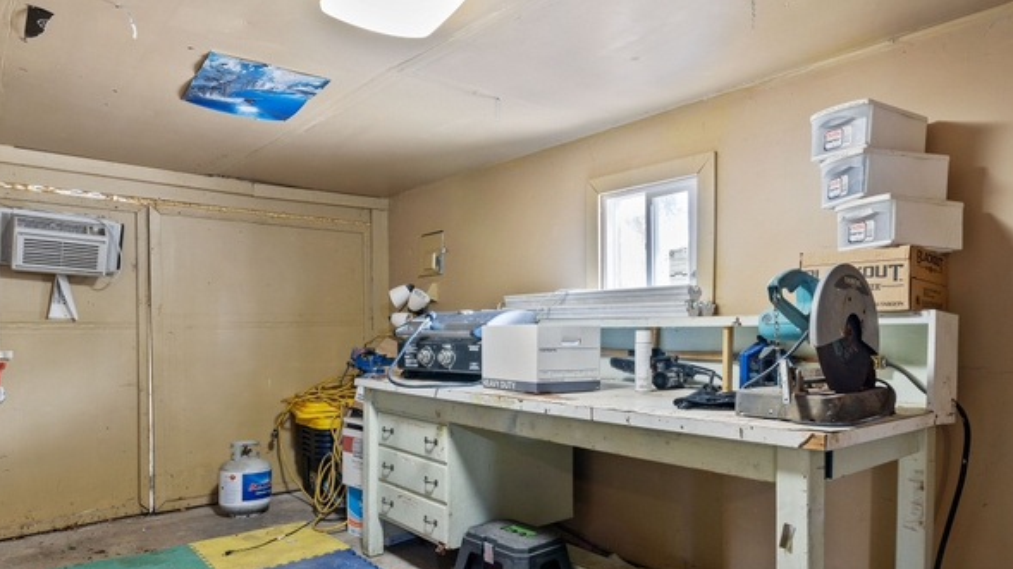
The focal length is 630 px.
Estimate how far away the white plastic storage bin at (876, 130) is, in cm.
198.4
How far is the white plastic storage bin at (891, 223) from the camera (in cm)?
193.7
